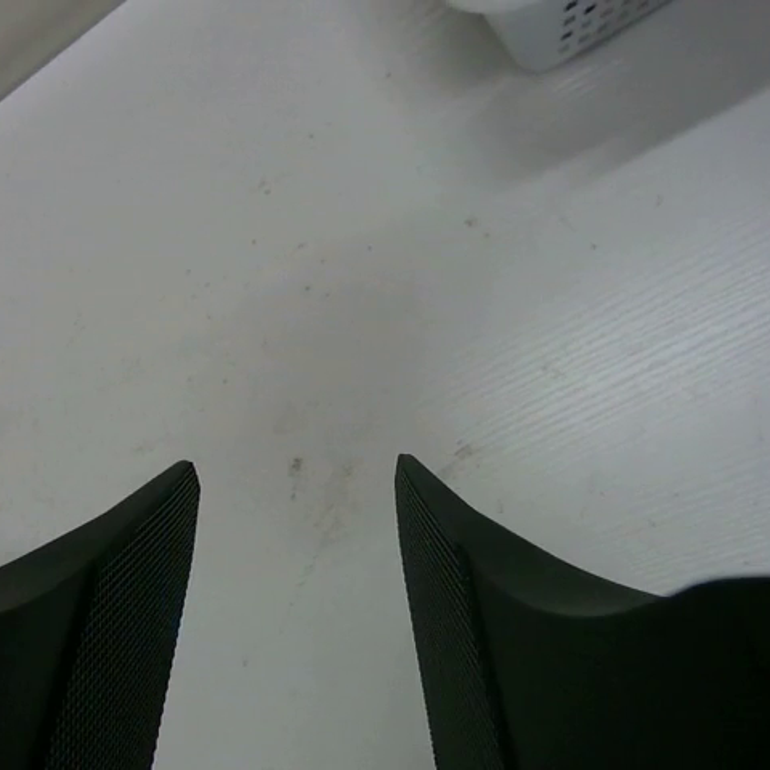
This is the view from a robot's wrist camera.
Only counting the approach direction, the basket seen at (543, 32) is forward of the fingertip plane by 25.3 centimetres.
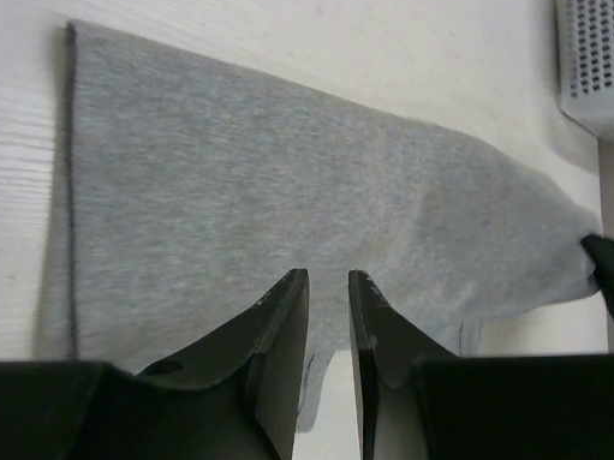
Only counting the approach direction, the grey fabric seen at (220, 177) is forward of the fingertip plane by 8.9 centimetres.
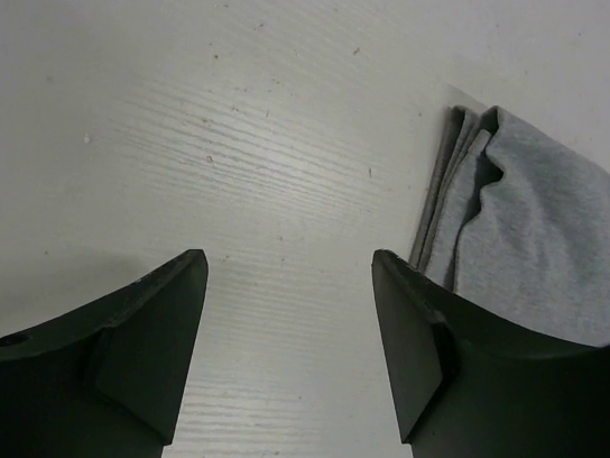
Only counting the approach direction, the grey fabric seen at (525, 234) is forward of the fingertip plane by 8.3 centimetres.
